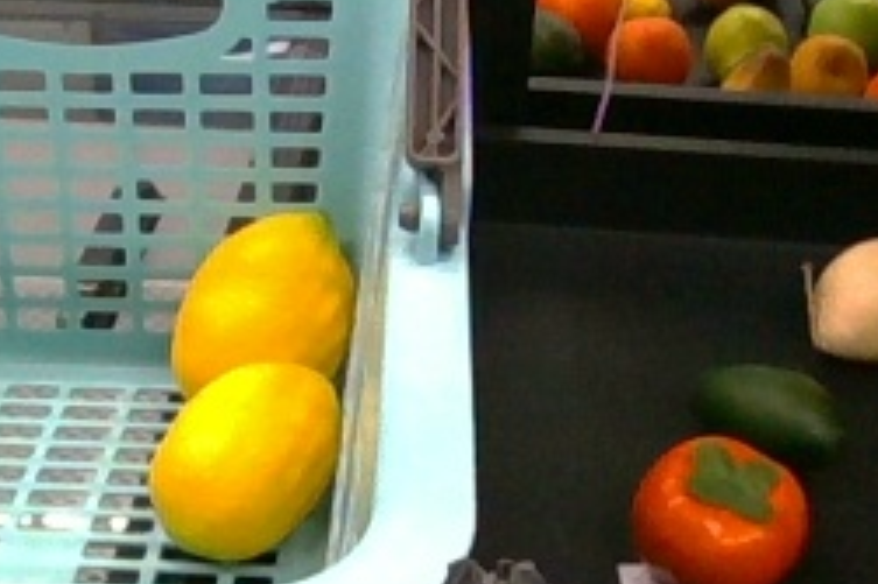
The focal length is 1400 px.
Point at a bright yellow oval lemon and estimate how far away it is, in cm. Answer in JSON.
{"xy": [243, 459], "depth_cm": 46.4}
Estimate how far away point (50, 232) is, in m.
0.567
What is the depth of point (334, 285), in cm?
52.5
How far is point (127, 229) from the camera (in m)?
0.565
